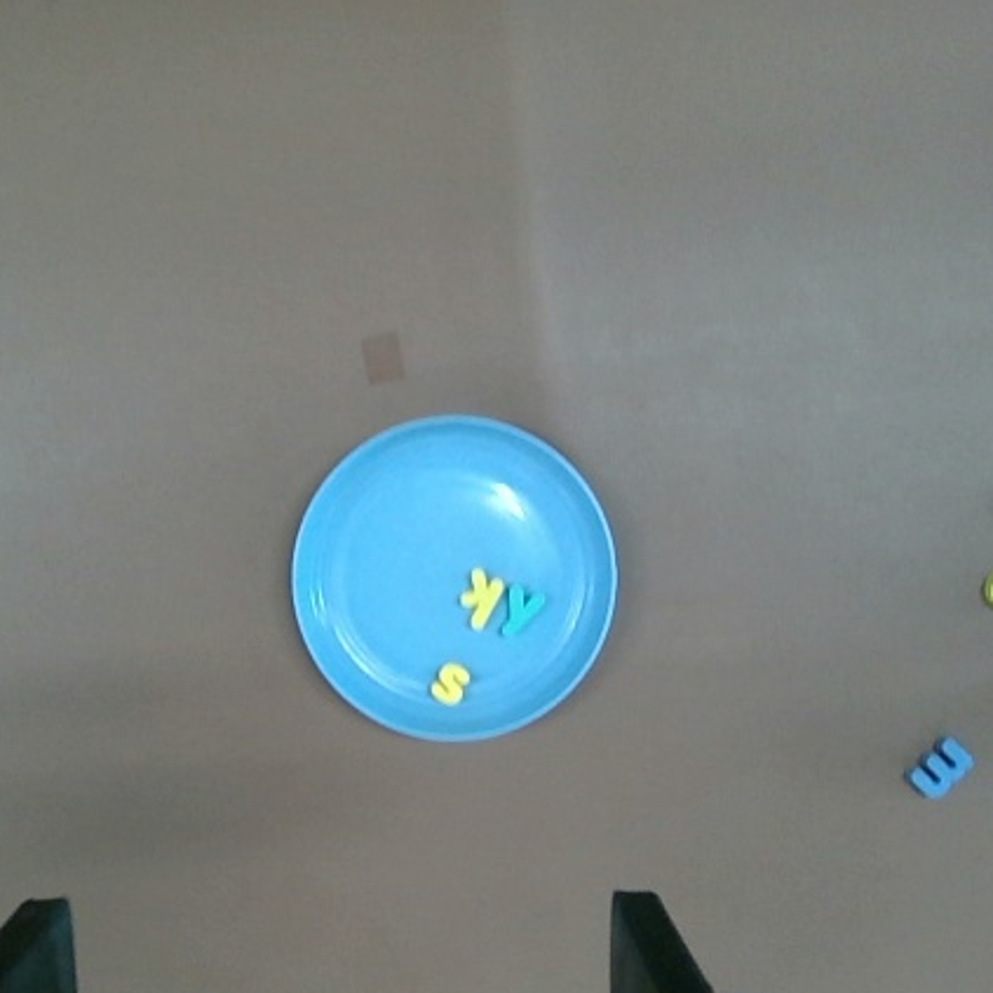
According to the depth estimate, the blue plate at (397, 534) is 22 inches from the camera.
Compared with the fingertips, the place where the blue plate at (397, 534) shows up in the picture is higher.
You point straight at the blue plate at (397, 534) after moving 0 inches to the right and 2 inches up.
